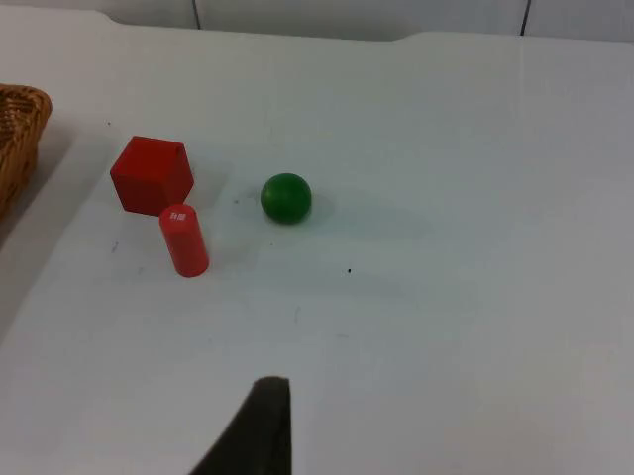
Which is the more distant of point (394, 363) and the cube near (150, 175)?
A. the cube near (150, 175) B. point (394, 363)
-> A. the cube near (150, 175)
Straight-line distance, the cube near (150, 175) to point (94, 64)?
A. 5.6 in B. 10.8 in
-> B. 10.8 in
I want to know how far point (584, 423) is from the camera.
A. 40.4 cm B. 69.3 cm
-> A. 40.4 cm
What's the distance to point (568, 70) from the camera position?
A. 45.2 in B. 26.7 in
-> B. 26.7 in
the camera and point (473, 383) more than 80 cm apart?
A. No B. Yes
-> A. No
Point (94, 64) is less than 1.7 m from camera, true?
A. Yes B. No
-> A. Yes
